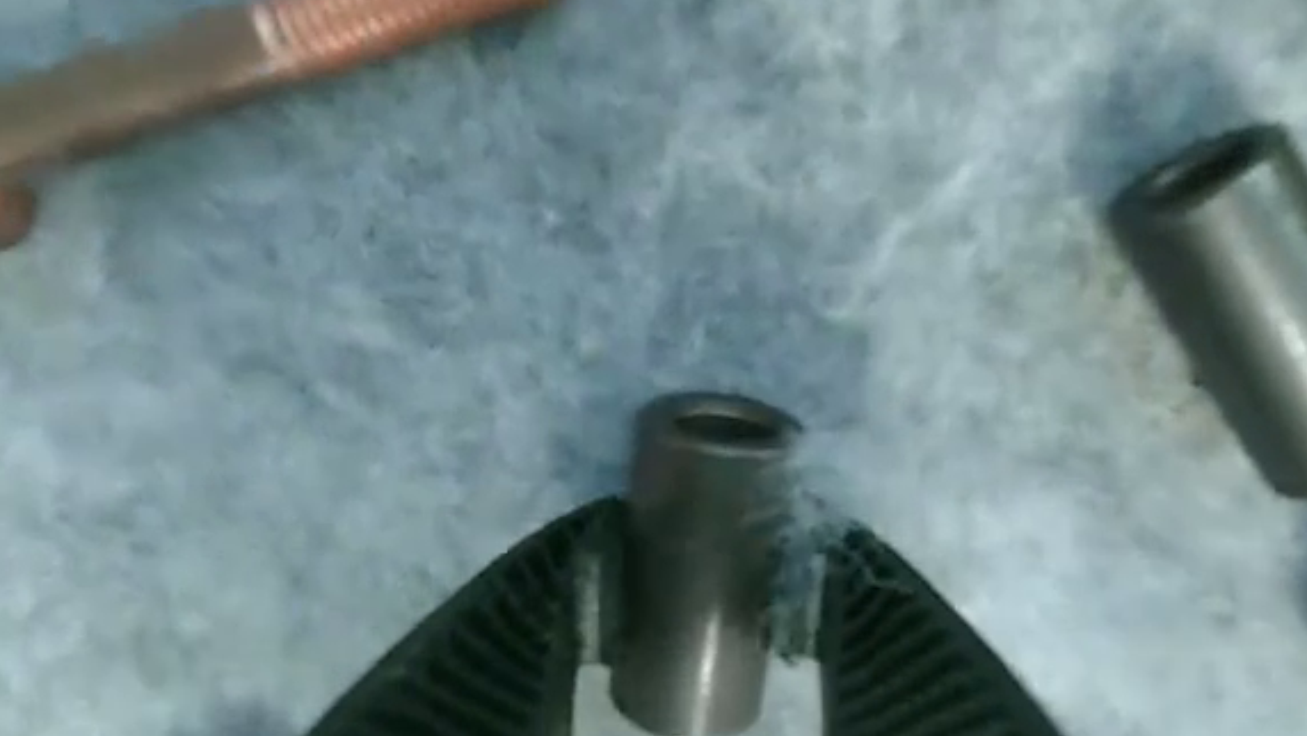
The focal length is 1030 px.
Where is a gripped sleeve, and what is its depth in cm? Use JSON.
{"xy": [707, 472], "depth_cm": 10.0}
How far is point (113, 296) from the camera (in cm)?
11.2
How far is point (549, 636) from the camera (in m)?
0.100
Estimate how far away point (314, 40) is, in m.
0.095
